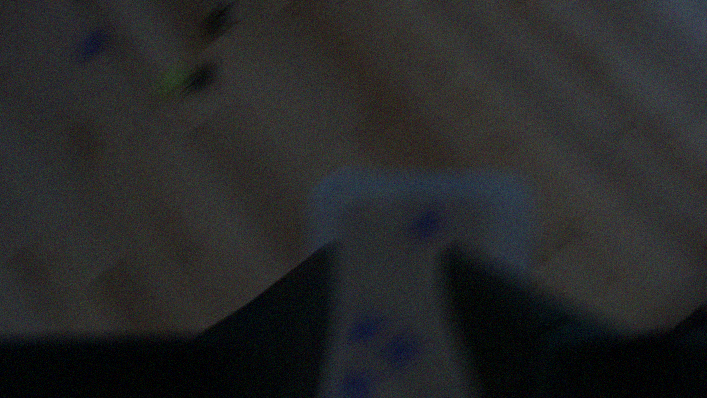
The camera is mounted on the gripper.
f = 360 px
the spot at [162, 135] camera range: 29.9 cm
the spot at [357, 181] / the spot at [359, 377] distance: 14.4 cm
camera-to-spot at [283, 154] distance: 28.7 cm
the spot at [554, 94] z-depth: 27.1 cm
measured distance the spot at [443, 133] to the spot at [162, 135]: 23.1 cm
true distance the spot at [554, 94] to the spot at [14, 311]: 47.0 cm
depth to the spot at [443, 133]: 27.7 cm
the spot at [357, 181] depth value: 24.7 cm
